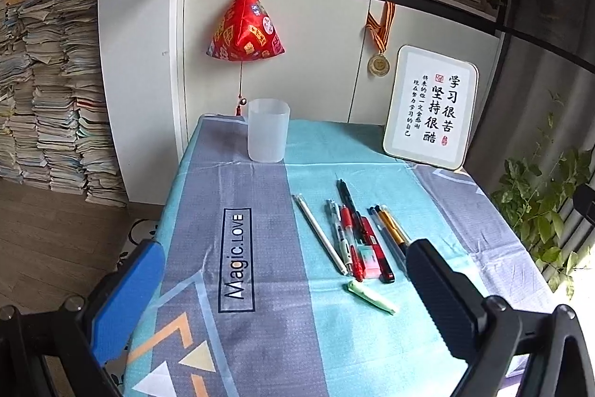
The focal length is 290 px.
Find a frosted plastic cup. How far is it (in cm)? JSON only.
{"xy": [273, 143], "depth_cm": 49.3}
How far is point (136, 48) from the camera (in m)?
0.678
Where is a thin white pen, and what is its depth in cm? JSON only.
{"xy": [299, 199], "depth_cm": 43.4}
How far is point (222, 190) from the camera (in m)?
0.432
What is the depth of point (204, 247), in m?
0.337
